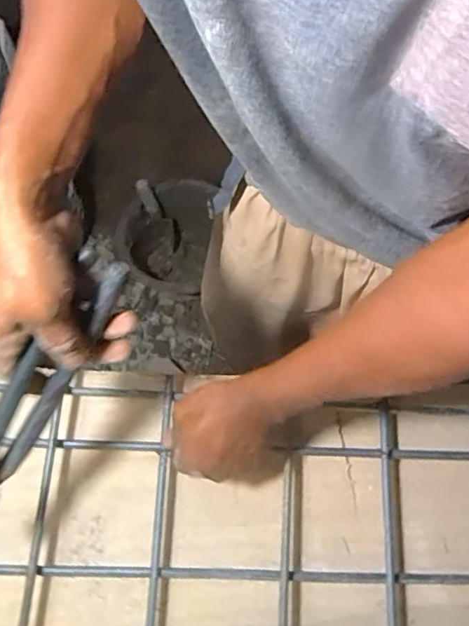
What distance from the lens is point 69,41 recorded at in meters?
0.322

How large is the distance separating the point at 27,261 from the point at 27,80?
0.366ft

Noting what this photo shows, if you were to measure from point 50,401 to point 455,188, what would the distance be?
30.4 centimetres

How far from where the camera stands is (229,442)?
1.515 ft

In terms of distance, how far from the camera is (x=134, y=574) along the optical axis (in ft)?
1.714

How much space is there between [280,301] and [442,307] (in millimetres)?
321

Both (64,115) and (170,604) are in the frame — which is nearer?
(64,115)

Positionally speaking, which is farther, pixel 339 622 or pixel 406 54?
pixel 339 622

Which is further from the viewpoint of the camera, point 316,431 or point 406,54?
point 316,431

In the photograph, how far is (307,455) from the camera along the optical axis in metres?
0.567

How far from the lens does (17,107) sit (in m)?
0.319

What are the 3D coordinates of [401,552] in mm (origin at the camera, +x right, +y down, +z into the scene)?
(162, 233, 551)

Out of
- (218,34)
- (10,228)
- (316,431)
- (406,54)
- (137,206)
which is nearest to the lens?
(406,54)

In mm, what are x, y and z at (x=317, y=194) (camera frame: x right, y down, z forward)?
(49, -70, 321)

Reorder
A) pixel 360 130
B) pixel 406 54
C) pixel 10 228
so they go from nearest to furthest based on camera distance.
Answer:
pixel 406 54 → pixel 360 130 → pixel 10 228

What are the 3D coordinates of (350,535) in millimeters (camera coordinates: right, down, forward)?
(114, 218, 552)

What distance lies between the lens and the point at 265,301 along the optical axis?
2.068 feet

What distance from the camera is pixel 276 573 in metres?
0.538

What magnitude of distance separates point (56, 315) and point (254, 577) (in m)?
0.352

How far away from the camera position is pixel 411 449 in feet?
1.919

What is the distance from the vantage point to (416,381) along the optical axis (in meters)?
0.334

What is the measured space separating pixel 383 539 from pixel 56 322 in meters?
0.392

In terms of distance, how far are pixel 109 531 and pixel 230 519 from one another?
4.78 inches
